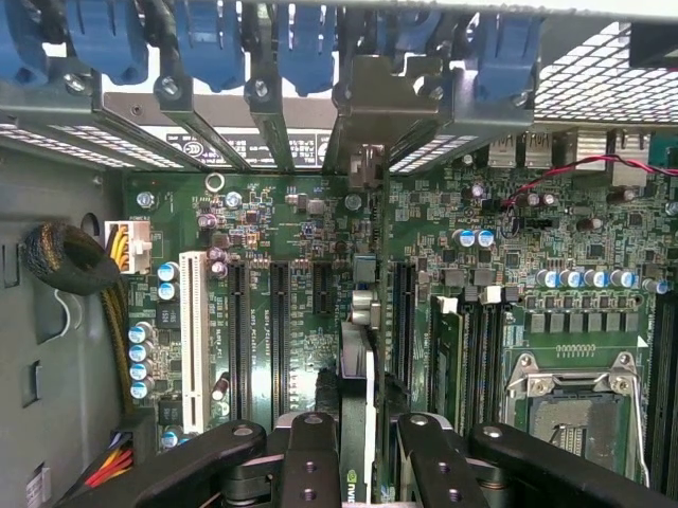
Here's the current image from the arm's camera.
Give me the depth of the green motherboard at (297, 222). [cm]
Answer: Its depth is about 20.5 centimeters.
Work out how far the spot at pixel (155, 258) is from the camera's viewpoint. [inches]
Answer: Estimated at 7.9 inches.
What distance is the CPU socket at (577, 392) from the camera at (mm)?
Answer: Estimated at 221 millimeters.
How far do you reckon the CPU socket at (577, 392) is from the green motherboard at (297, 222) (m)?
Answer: Best guess: 0.173 meters.
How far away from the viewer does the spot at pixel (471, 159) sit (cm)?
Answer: Looks like 19.8 centimeters.
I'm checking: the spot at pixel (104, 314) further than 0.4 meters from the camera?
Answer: No
